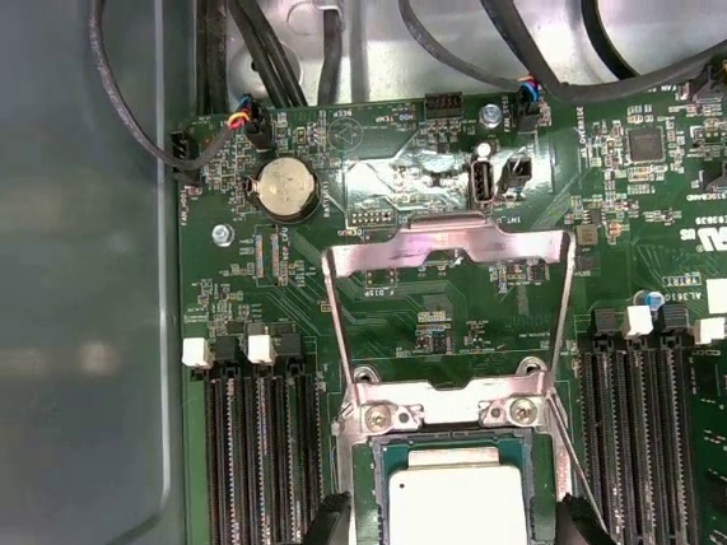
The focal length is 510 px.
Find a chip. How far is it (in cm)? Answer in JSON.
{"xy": [646, 147], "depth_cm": 16.9}
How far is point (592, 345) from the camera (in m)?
0.155
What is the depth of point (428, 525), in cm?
15.6
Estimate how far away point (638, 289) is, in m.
0.167
